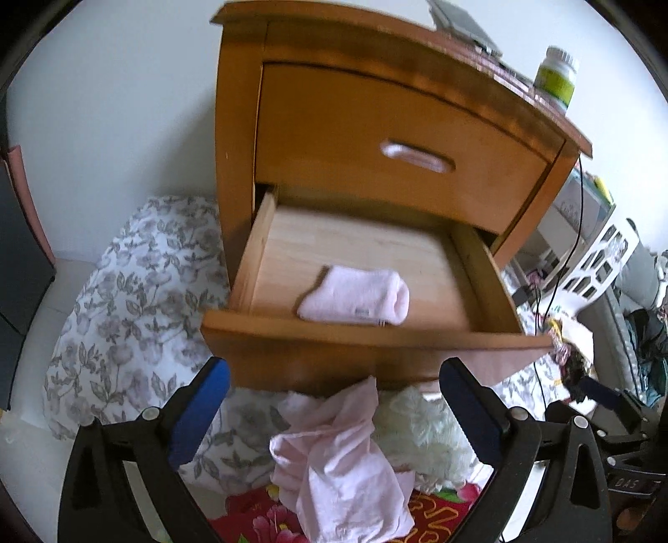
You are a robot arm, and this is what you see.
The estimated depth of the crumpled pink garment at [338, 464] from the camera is 183 mm.
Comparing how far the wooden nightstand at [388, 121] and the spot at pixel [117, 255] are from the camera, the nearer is the wooden nightstand at [388, 121].
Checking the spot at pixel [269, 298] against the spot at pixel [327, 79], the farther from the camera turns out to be the spot at pixel [269, 298].
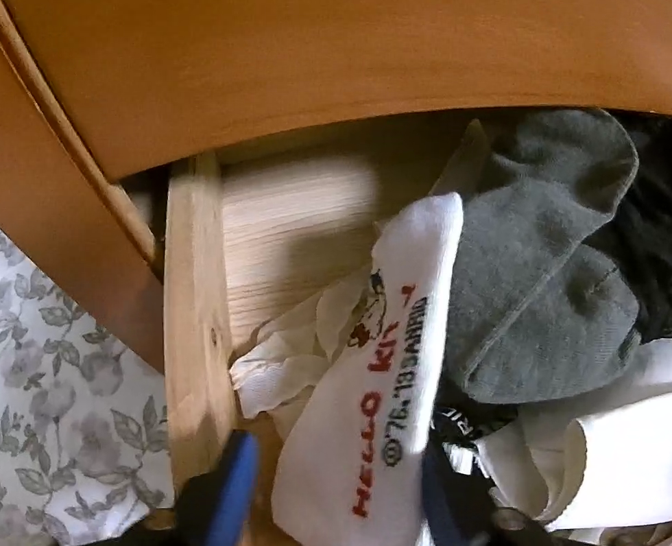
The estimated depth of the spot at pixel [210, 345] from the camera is 160 mm.
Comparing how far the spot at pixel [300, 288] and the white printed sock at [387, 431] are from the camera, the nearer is the white printed sock at [387, 431].
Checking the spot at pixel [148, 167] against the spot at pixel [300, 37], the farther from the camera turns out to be the spot at pixel [148, 167].
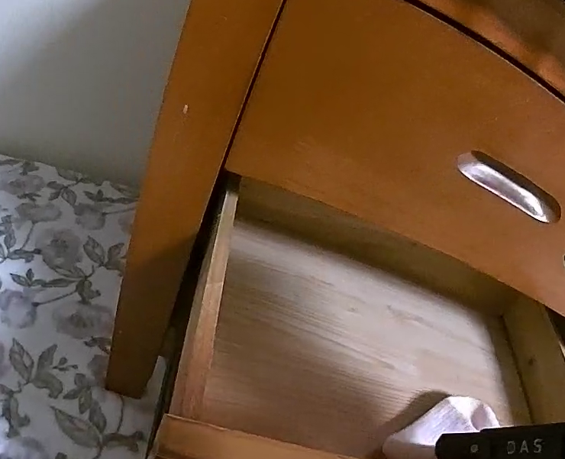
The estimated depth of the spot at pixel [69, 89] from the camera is 645 mm.
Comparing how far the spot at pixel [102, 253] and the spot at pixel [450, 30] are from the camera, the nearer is the spot at pixel [450, 30].
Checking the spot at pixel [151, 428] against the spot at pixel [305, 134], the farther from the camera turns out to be the spot at pixel [151, 428].
